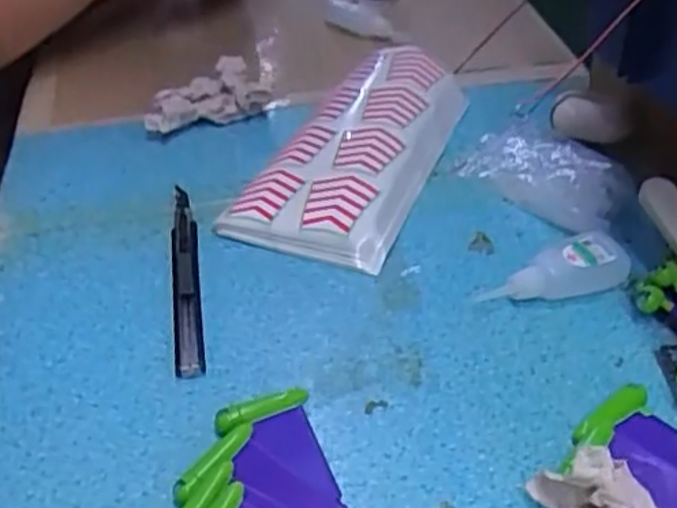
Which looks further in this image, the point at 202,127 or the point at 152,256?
the point at 202,127

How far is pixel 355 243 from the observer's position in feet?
1.477

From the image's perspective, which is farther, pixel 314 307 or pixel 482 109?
pixel 482 109

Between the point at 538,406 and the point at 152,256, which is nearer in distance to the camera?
the point at 538,406

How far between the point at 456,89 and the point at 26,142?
0.305 meters

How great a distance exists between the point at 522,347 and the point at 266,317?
0.442 feet

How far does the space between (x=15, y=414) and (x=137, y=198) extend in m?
0.174

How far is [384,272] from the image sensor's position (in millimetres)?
448

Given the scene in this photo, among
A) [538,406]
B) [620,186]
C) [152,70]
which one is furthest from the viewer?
[152,70]

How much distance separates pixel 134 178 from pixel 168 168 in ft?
0.078

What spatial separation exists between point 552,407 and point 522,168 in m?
0.183

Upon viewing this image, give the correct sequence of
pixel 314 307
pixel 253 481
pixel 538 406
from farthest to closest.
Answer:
pixel 314 307 > pixel 538 406 > pixel 253 481

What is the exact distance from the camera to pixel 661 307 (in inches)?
15.88

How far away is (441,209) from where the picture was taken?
497 millimetres

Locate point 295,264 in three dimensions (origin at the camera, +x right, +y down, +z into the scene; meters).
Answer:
(-0.025, 0.006, 0.455)

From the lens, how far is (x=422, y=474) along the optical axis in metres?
0.348

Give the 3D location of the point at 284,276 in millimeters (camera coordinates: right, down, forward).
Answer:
(-30, 13, 450)

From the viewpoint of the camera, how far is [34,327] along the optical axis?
0.419 metres

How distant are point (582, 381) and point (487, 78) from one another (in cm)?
30.1

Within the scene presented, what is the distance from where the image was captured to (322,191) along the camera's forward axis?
1.549 feet

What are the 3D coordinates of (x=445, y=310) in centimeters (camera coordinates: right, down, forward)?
(5.8, 3.1, 42.6)

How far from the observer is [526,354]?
0.398 meters

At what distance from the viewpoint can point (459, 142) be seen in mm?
552
